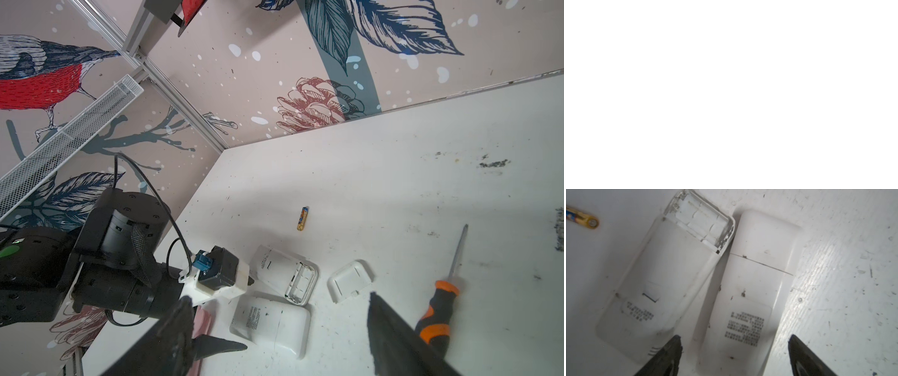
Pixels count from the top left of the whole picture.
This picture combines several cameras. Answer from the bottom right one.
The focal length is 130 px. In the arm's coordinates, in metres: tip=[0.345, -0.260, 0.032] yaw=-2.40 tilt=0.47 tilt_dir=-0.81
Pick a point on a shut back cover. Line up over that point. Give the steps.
Shut back cover: pixel (749, 284)
Going straight down, the gripper lands at: (732, 339)
Error right in the image ≈ 0.012 m
Error up in the image ≈ 0.038 m
Image right, in the arm's axes = (cos(yaw), sin(yaw)) = (cos(-2.40), sin(-2.40)) = (-0.737, -0.675)
Image up, in the arm's axes = (-sin(yaw), cos(yaw)) = (0.675, -0.737)
Move = error right · image right + error up · image up = 0.012 · (-0.737, -0.675) + 0.038 · (0.675, -0.737) = (0.017, -0.036) m
New position = tip + move = (0.345, -0.260) + (0.017, -0.036) = (0.362, -0.296) m
Length of the move = √(0.017² + (-0.036)²) = 0.040 m
Lined up already (within 0.02 m)? 0.040 ≥ 0.02, so no
